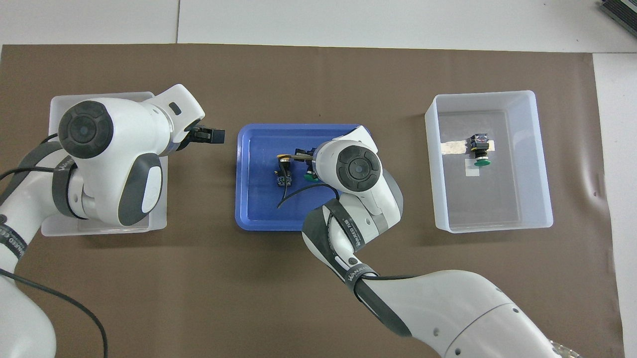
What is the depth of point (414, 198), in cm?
88.0
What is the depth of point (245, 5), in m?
0.95
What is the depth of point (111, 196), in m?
0.45
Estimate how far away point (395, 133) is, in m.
0.90
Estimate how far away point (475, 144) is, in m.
0.87
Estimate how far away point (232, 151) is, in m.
0.89
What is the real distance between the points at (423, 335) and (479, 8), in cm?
91.5
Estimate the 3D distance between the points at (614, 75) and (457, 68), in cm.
42.8
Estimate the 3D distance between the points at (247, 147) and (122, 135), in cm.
45.1
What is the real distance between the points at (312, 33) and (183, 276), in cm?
72.3
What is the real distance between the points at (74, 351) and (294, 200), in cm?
63.2
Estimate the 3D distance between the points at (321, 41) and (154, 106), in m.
0.55
